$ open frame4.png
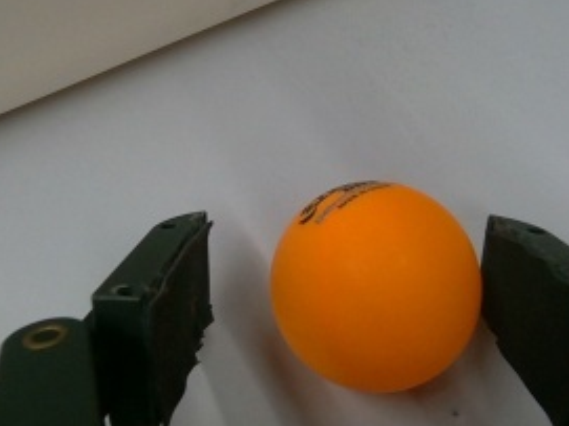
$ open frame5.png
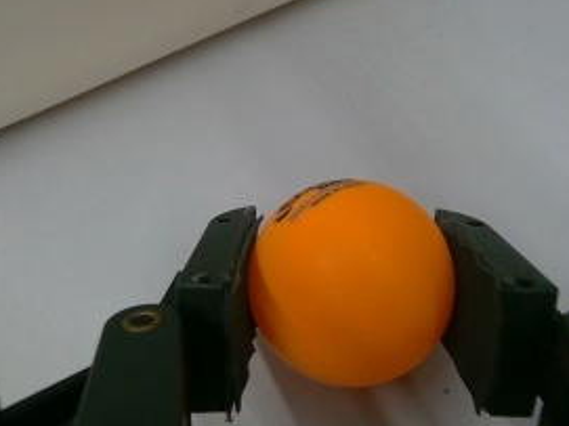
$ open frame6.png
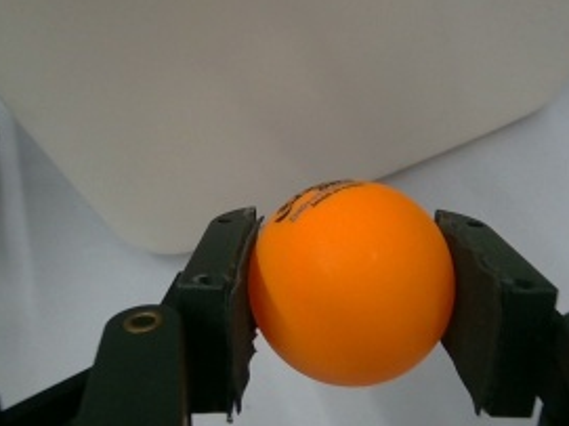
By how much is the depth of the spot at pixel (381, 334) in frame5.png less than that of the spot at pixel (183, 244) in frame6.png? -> 0.133 m
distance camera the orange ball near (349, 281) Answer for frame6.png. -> 0.063 m
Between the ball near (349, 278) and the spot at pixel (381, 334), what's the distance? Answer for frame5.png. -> 0.010 m
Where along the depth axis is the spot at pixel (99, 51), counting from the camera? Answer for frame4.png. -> 0.131 m
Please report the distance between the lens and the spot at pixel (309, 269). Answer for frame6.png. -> 0.065 m
